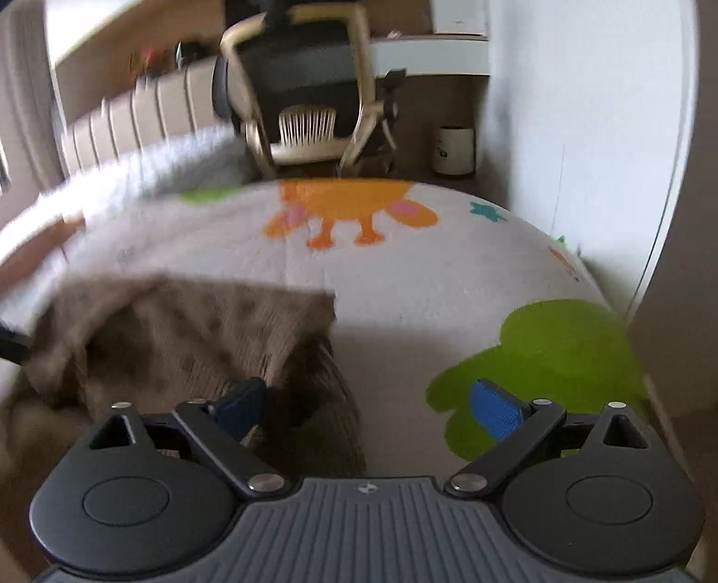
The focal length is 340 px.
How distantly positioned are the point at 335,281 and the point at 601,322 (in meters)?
0.214

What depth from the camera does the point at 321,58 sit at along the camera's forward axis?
873 mm

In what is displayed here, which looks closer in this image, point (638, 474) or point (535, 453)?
point (638, 474)

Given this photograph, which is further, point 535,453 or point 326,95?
point 326,95

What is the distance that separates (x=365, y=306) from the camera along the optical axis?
25.0 centimetres

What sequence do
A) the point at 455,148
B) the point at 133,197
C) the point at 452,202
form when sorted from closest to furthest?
the point at 452,202 < the point at 133,197 < the point at 455,148

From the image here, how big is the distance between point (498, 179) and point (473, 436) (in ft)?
4.822

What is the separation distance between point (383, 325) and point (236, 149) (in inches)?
40.19

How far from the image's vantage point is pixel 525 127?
3.122 ft

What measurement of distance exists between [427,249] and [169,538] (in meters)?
0.293

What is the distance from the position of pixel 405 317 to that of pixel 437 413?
8.0cm

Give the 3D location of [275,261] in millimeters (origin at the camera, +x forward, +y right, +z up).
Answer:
(316, -78, 28)

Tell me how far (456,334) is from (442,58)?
1.458 meters

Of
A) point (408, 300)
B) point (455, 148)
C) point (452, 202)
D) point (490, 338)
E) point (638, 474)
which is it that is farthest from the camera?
point (455, 148)

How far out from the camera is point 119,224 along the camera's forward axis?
0.474 metres

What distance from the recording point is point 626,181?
1.487ft

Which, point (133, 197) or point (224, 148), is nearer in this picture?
point (133, 197)

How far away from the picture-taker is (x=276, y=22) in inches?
28.35

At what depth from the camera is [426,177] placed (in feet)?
6.138

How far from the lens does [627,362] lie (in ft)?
0.597

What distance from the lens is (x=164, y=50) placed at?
1.552 m

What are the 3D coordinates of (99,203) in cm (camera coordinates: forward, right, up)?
(72.2, -70.0, 24.2)

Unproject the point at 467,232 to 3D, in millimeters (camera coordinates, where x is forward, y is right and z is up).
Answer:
(326, 106, 59)
